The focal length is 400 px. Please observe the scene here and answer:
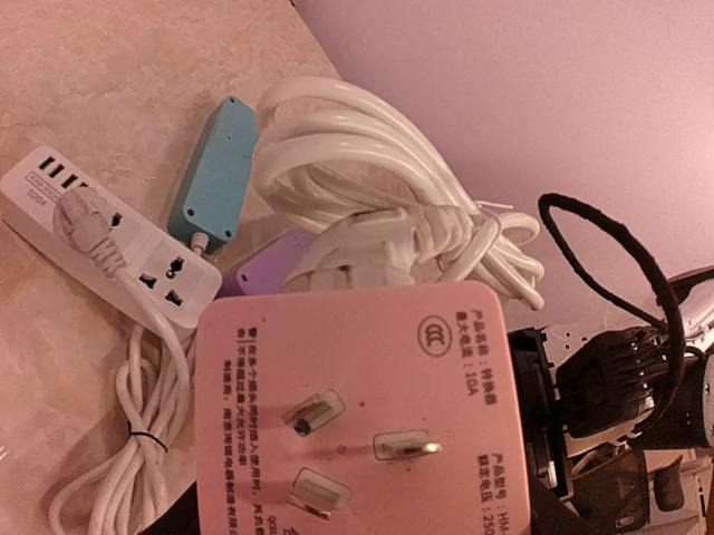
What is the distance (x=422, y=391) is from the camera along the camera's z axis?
0.216ft

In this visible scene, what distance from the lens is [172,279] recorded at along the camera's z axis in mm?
223

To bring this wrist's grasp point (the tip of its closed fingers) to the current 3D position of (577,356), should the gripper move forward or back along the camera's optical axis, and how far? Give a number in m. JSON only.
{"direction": "forward", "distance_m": 0.046}

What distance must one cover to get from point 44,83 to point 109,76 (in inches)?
2.62

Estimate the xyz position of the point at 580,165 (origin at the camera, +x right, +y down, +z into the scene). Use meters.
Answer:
(0.398, -0.184, 0.614)

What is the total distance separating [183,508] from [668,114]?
0.786m

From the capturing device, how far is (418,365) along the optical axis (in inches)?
2.67

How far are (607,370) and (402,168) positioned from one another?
106 mm

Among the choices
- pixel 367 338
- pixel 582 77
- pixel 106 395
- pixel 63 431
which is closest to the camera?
pixel 367 338

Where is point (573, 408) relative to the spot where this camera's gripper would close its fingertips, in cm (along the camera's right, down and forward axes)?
(8.9, 0.8, 4.7)

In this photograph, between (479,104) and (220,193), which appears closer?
(220,193)

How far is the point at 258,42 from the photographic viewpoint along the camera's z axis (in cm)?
47.5

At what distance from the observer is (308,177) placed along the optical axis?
0.132m

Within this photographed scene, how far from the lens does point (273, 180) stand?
0.425 feet

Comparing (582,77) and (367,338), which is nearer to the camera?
(367,338)

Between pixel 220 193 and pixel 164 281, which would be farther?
pixel 220 193

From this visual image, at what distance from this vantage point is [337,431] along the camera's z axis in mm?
63

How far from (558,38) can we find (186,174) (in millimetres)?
618

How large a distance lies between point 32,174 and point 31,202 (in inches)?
0.91

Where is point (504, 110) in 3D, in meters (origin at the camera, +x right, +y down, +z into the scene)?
(0.261, -0.280, 0.631)

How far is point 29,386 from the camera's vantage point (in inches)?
6.66

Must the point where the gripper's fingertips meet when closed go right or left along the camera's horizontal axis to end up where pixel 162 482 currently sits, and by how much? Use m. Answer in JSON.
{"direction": "left", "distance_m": 0.045}

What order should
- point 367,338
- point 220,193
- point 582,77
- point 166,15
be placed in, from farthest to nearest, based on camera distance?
point 582,77 → point 166,15 → point 220,193 → point 367,338

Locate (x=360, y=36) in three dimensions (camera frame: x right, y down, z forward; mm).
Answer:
(5, -448, 673)

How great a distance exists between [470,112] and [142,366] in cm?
65.1

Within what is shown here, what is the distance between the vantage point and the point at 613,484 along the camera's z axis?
141.7cm

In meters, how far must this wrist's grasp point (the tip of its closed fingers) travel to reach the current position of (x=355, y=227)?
0.062
